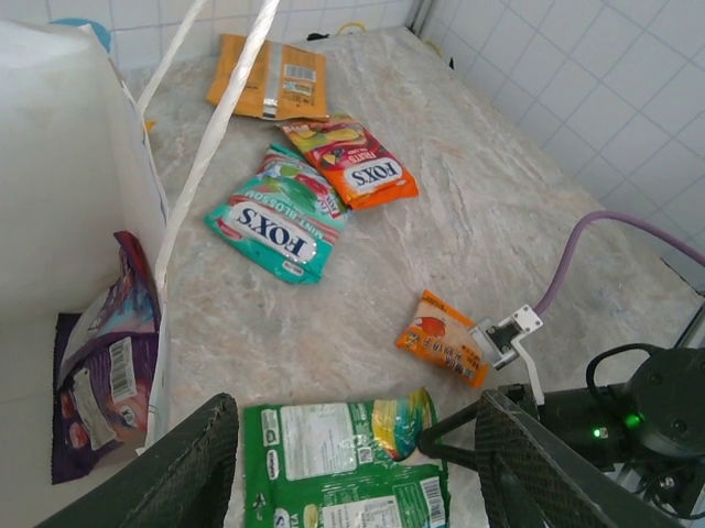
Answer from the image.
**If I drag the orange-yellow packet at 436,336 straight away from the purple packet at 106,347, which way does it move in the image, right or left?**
Right

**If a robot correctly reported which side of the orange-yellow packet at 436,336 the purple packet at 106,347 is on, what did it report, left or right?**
Left

